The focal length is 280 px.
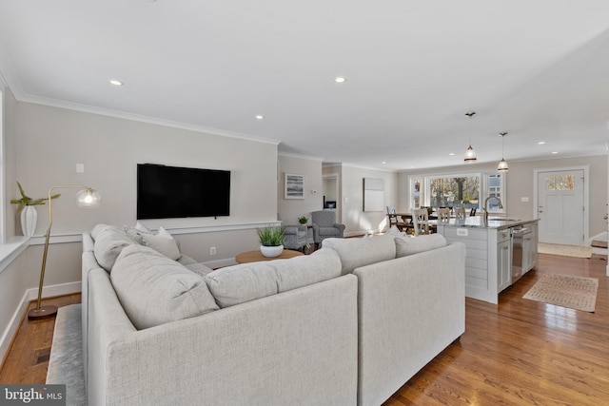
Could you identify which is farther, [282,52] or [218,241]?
[218,241]

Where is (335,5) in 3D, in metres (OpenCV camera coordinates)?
(0.18, -1.17, 1.68)

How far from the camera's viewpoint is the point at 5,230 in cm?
262

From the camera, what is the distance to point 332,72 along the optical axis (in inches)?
100

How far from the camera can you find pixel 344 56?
2.27m

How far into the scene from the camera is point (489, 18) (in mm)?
1781

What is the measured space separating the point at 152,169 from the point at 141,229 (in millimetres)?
1099

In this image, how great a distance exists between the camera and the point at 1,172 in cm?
256

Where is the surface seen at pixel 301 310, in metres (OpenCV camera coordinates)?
(-0.01, 0.44, 1.16)

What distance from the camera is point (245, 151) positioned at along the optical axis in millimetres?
4883

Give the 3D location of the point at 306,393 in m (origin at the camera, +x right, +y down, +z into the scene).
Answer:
(0.01, 0.79, 1.18)

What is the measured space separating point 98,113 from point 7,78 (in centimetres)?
99

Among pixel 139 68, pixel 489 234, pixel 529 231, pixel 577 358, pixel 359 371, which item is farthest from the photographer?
pixel 529 231

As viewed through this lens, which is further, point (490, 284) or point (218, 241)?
point (218, 241)

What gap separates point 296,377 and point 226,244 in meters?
3.77

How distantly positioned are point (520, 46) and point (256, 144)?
12.5 feet

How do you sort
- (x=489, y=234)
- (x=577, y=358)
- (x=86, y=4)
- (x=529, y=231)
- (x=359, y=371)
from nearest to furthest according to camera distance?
1. (x=359, y=371)
2. (x=86, y=4)
3. (x=577, y=358)
4. (x=489, y=234)
5. (x=529, y=231)

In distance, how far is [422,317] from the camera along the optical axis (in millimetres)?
1816

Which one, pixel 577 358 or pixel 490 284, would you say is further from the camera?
pixel 490 284

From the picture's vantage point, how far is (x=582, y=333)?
8.07 feet

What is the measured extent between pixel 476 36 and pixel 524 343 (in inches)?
93.9

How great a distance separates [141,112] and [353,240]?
11.1 feet

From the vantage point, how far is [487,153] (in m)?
6.56
